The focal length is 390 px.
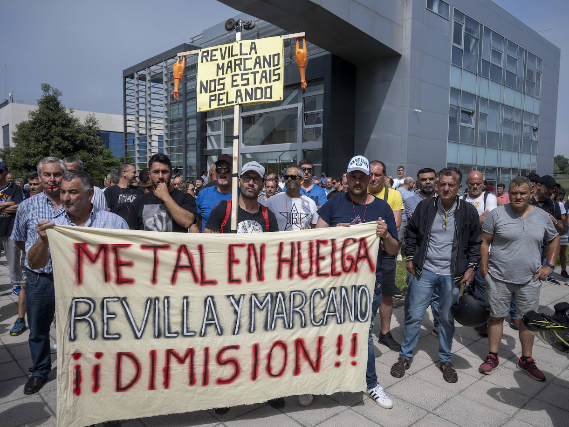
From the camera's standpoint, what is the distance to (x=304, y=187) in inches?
266

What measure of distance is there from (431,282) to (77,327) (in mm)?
3121

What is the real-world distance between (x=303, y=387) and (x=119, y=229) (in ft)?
6.18

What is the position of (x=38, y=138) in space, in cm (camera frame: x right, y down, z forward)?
(-1676, -510, 2686)

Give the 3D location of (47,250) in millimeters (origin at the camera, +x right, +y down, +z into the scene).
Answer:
(-1812, 284, 3017)

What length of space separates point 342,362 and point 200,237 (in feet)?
5.14

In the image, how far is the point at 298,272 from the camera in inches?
125

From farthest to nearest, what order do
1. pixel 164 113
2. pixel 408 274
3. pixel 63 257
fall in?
pixel 164 113
pixel 408 274
pixel 63 257

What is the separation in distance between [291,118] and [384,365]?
16082mm

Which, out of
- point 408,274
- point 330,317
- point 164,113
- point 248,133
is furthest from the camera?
point 164,113

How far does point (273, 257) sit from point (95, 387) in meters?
1.56

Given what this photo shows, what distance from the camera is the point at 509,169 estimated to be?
23.1m

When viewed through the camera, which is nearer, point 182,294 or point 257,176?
point 182,294

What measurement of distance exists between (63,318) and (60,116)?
95.7 feet

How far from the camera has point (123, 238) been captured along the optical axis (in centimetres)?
284

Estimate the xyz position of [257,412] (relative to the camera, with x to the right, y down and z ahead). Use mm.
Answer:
(-223, 1620, 3203)

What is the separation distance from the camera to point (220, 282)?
2981 millimetres

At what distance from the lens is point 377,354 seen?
4343mm

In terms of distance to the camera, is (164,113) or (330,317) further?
(164,113)

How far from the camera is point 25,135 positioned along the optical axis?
1073 inches

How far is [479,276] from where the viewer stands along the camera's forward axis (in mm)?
5404

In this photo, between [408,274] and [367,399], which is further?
[408,274]

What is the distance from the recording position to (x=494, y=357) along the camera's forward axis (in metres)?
4.06
